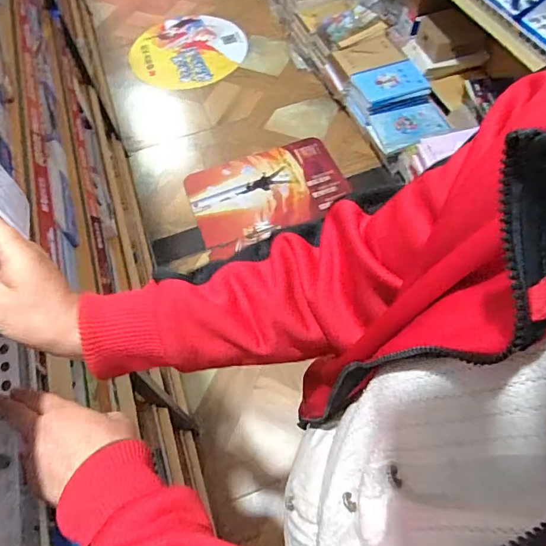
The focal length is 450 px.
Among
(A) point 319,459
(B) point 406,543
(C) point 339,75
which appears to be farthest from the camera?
(C) point 339,75

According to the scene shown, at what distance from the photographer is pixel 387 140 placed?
5.068 feet

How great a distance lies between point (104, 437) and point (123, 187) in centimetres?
132.5

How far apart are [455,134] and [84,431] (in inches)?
51.47

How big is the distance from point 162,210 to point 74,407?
1314mm

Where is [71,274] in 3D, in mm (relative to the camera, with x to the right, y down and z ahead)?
(-357, 0, 789)

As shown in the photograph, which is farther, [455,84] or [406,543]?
[455,84]

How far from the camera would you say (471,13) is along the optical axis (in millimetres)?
1226

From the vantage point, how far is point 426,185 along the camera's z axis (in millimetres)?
281

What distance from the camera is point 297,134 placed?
1832 mm

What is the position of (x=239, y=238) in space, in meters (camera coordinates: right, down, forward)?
(-0.118, -0.126, 1.575)

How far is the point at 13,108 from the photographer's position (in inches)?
27.19

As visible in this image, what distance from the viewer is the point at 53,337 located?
338 millimetres

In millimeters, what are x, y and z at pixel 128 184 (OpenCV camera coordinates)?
(-538, -335, 1641)

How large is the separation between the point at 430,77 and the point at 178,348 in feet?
5.34

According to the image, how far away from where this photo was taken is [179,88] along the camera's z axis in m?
2.02

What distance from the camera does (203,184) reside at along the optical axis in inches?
67.86

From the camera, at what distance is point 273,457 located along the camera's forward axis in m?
1.31

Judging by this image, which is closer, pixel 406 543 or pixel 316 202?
pixel 406 543

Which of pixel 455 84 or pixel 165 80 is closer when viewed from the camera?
pixel 455 84

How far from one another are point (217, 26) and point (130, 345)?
88.77 inches

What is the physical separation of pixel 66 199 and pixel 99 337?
611mm

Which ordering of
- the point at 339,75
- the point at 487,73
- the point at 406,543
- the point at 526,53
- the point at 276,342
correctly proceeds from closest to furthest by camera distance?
the point at 406,543
the point at 276,342
the point at 526,53
the point at 487,73
the point at 339,75
